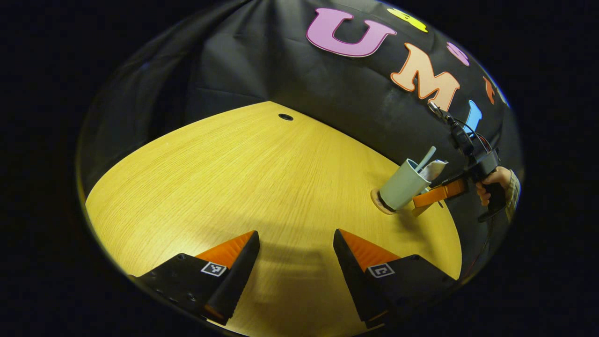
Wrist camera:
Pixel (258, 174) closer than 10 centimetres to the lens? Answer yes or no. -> no
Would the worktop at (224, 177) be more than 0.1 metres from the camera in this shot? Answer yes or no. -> yes
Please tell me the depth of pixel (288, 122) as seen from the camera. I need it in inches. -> 17.4 inches
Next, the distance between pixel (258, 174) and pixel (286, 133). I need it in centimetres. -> 19.5 centimetres
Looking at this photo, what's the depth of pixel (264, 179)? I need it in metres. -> 0.224 metres
